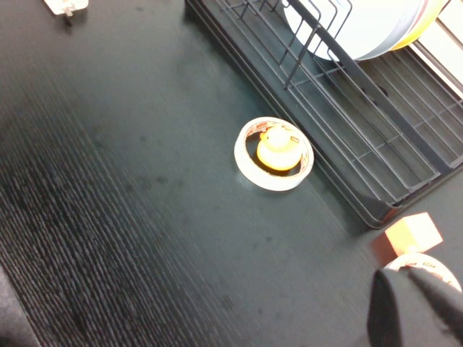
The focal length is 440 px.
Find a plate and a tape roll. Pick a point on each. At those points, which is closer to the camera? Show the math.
Plate: pixel (372, 21), depth: about 58.1 cm
Tape roll: pixel (262, 178), depth: about 48.8 cm
Comparison: 48.8 < 58.1
Closer to the camera: tape roll
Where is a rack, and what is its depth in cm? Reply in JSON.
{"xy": [380, 118], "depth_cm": 60.4}
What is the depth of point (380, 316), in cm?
10.8
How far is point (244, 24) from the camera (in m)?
0.59
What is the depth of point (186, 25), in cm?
58.6
